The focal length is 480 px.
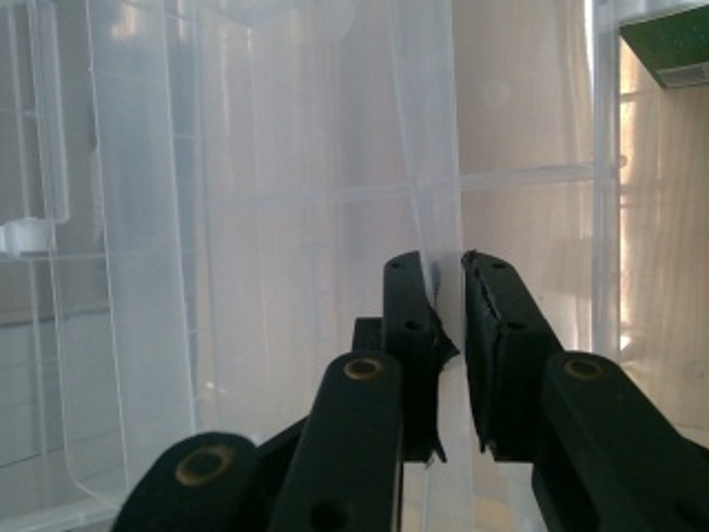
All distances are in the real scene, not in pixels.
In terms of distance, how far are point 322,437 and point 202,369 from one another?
225 mm

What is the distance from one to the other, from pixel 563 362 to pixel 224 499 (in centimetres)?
5.3

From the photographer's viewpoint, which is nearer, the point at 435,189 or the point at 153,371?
the point at 435,189

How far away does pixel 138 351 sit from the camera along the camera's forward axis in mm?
277

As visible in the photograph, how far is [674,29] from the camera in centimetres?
15.5

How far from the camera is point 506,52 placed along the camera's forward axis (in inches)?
10.35

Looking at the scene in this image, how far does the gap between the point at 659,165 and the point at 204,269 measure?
0.766ft

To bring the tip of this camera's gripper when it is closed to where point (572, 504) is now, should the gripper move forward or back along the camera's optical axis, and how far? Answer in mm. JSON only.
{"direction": "back", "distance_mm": 48}

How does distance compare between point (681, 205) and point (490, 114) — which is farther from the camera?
point (490, 114)

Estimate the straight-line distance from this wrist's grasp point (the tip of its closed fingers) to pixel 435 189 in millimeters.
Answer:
30

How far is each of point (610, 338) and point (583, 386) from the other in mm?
203

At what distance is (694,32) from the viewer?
6.10 inches

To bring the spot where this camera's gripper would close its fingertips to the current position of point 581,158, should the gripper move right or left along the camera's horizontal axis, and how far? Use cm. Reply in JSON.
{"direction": "right", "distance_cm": 10.2}

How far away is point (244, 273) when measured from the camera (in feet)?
0.810

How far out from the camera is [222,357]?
10.34 inches

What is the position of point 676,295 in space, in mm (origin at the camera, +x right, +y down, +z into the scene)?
(156, 15, 220)

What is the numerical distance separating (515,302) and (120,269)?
242 mm

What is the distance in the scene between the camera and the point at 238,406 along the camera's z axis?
0.862ft

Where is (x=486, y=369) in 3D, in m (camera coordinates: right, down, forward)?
(0.023, 0.018, 0.083)

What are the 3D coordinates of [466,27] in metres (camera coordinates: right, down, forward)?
(0.066, -0.140, 0.276)

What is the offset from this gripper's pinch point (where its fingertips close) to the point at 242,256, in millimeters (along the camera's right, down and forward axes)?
(-75, -12, 134)

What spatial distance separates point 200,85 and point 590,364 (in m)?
0.231

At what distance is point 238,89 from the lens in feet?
0.775

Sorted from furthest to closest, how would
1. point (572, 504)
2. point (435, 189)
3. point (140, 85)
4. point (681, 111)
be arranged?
point (140, 85), point (681, 111), point (435, 189), point (572, 504)

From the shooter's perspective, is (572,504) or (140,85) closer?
(572,504)

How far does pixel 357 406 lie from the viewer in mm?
66

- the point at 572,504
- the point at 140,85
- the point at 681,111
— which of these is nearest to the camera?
the point at 572,504
